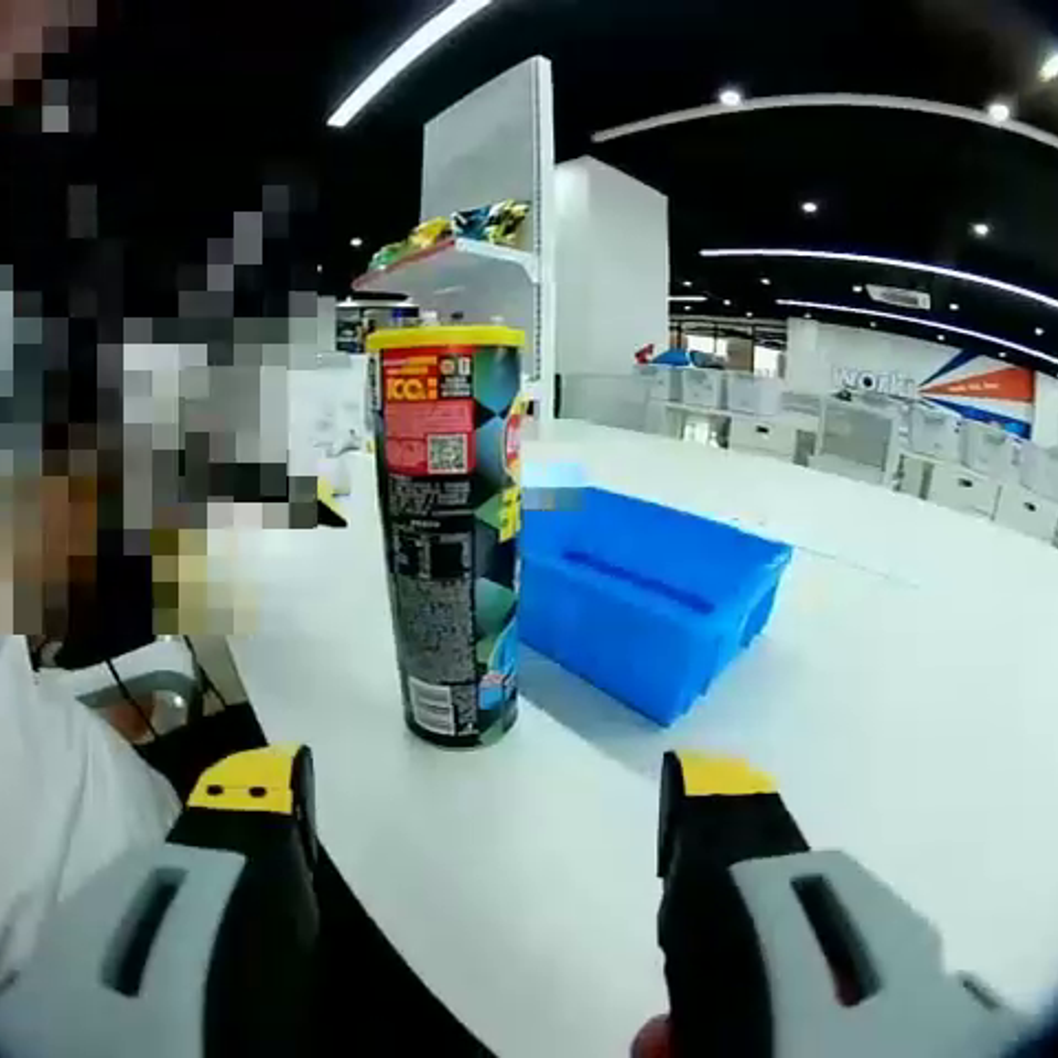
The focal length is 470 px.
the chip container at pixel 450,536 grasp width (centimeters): 6
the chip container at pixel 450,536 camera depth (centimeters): 19
